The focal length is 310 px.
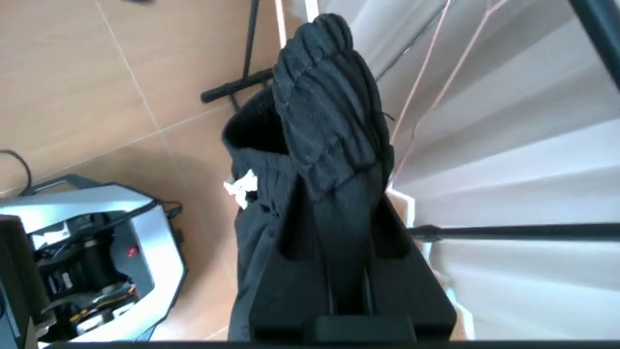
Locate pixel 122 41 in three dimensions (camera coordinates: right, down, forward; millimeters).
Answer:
(-793, -580, 1339)

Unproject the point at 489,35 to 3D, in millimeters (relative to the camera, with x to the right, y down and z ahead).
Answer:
(466, -356, 784)

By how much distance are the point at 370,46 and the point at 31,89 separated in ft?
4.37

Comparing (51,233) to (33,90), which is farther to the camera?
(33,90)

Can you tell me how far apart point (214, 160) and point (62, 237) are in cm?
59.1

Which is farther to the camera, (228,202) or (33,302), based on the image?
(228,202)

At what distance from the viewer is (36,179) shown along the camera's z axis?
1.17 meters

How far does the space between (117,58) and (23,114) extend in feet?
1.34

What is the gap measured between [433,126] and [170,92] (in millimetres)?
1090

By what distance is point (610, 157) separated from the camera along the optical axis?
2.204 ft

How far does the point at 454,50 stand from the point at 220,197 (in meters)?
1.01

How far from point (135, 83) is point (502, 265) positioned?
1609 mm

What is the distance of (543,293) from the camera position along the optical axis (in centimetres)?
98.4

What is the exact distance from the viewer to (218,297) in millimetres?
1272

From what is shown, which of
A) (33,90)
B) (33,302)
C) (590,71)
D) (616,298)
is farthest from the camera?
(33,90)

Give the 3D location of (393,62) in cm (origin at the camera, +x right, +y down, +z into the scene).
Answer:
(29.1, -37.6, 103.9)

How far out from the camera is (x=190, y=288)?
125.3cm

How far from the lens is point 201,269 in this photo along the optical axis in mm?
1272

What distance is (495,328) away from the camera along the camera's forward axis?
1.32 metres

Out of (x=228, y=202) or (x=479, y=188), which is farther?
(x=228, y=202)

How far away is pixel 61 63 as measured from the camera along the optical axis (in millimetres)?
1258

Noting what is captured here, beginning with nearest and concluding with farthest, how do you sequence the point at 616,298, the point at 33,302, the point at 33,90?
1. the point at 33,302
2. the point at 616,298
3. the point at 33,90

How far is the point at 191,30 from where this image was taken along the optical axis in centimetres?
143.4
